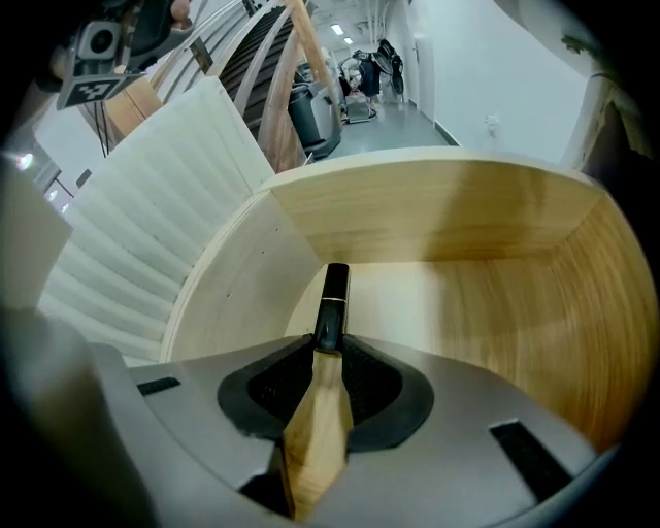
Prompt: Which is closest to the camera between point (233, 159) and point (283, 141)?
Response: point (233, 159)

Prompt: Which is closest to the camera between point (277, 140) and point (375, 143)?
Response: point (277, 140)

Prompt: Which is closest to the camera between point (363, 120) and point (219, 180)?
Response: point (219, 180)

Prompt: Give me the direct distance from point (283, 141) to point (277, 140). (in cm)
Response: 6.7

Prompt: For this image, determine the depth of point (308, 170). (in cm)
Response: 7.9

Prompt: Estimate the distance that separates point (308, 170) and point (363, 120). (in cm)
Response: 267.2

